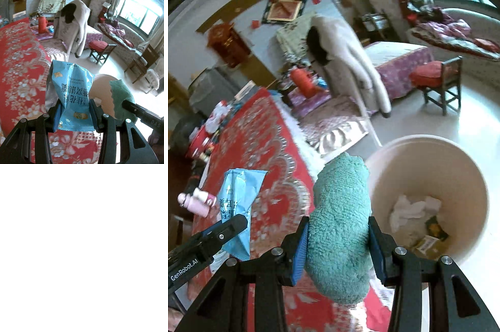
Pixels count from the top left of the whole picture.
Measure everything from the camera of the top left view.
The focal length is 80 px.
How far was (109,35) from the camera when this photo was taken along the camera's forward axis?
1.880 m

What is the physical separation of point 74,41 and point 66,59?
22.4cm

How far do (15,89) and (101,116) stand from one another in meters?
0.268

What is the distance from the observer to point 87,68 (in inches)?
54.64

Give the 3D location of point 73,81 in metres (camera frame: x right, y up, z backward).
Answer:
(-0.013, 0.001, -0.112)

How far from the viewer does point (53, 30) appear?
0.939m

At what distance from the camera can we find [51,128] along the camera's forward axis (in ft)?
0.194

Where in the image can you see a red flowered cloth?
(13, 56)

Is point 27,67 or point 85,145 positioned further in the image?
point 27,67

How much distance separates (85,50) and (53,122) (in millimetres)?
1813

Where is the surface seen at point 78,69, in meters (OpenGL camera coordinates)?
(-0.005, 0.020, -0.120)

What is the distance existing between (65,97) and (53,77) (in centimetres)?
3.2

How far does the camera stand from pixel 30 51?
11.60 inches

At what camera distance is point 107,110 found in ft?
1.711

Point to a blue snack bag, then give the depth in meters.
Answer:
(72, 96), 0.108 meters

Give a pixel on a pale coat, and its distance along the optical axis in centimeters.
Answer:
(75, 27), 53.7 centimeters

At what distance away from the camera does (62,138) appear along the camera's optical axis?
0.536 ft

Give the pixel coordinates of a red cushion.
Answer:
(100, 47)

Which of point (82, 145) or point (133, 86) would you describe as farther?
point (133, 86)

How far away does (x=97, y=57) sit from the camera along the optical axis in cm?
155.5
